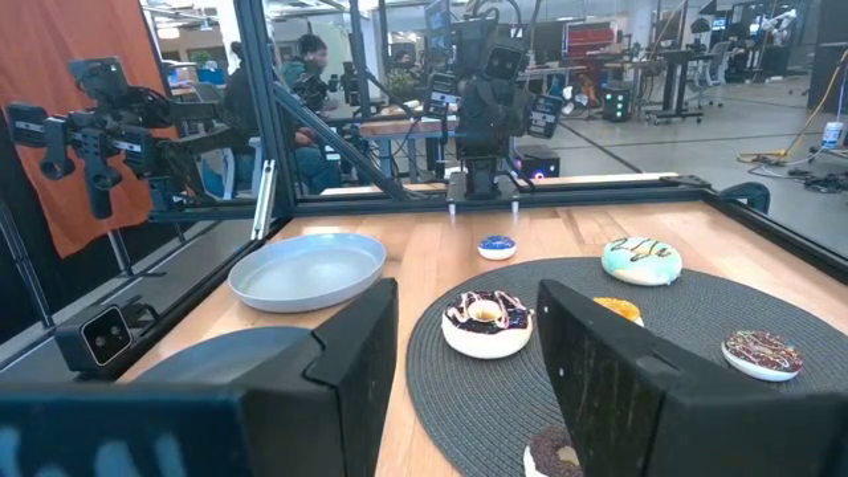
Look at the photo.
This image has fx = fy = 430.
Q1. Shifting the white donut located at column 486, row 319 which way, right or left in the camera view, would widen the horizontal gap between it and the teal-iced donut located at column 640, row 260?
A1. left

Q2. Suppose a detector swapped the horizontal pixel positions of the white donut located at column 486, row 319 and the pink-drizzled chocolate donut located at column 758, row 353, with x growing rightward. Would the x-value it gives the white donut located at column 486, row 319 be too small or too large?
A2. too large

Q3. After a horizontal flip of this frame, like a selfie preview, where would the teal-iced donut located at column 640, row 260 appear: right or left?
A3. left

